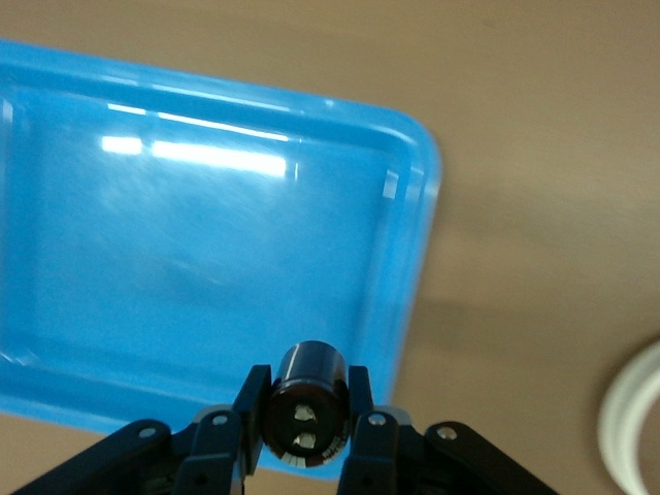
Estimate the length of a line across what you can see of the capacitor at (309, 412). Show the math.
True size ≈ 4.4 cm
Endpoints: (292, 463), (332, 347)
Apparent size = √((332 - 292)² + (463 - 347)²) = 123 px
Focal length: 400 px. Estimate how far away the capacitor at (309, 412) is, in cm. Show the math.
Distance from the camera = focal length · true size / apparent size = 400 · 4.4 / 123 = 14.3 cm
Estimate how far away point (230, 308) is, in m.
0.304
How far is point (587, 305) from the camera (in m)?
0.291
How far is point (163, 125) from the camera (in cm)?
28.2
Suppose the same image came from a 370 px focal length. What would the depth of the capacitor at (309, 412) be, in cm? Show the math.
Distance from the camera = focal length · true size / apparent size = 370 · 4.4 / 123 = 13.2 cm
